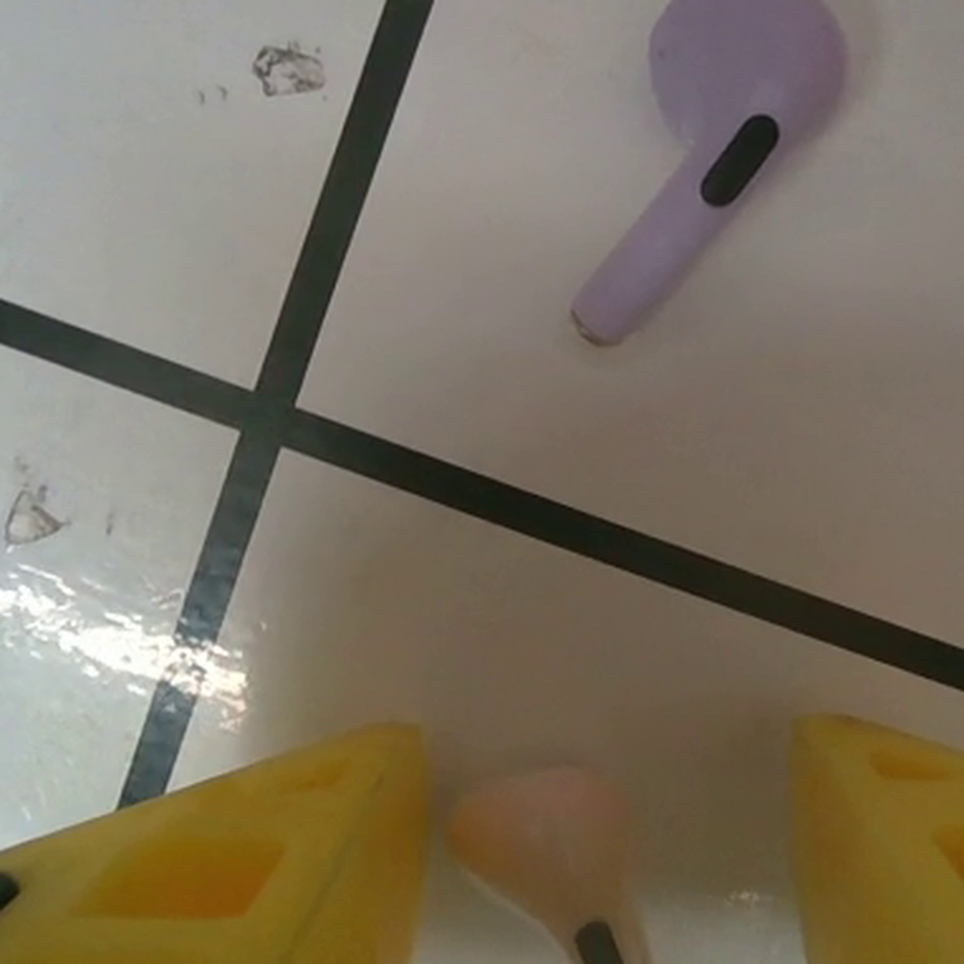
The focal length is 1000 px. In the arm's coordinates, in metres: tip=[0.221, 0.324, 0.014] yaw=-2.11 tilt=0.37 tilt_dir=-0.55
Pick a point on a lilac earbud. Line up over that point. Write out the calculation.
Lilac earbud: pixel (745, 54)
Going straight down, the gripper lands at: (606, 772)
Offset right in the image ≈ 0.013 m
Offset up in the image ≈ 0.064 m
Image right, in the arm's axes = (cos(yaw), sin(yaw)) = (cos(-2.11), sin(-2.11)) = (-0.513, -0.858)
Image up, in the arm's axes = (-sin(yaw), cos(yaw)) = (0.858, -0.513)
Move = offset right × image right + offset up × image up = 0.013 × (-0.513, -0.858) + 0.064 × (0.858, -0.513) = (0.048, -0.044) m
New position = tip + move = (0.221, 0.324) + (0.048, -0.044) = (0.269, 0.280) m
Length of the move = √(0.048² + (-0.044)²) = 0.065 m
Lined up before the move (within 0.02 m)? 0.065 ≥ 0.02, so no
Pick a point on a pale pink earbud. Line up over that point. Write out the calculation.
Pale pink earbud: pixel (543, 836)
Going straight down, the gripper lands at: (606, 772)
Offset right in the image ≈ -0.005 m
Offset up in the image ≈ -0.003 m
Image right, in the arm's axes = (cos(yaw), sin(yaw)) = (cos(-2.11), sin(-2.11)) = (-0.513, -0.858)
Image up, in the arm's axes = (-sin(yaw), cos(yaw)) = (0.858, -0.513)
Move = offset right × image right + offset up × image up = -0.005 × (-0.513, -0.858) + (-0.003) × (0.858, -0.513) = (0.000, 0.006) m
New position = tip + move = (0.221, 0.324) + (0.000, 0.006) = (0.221, 0.330) m
Length of the move = √(0.000² + 0.006²) = 0.006 m
Lined up before the move (within 0.02 m)? 0.006 < 0.02, so yes
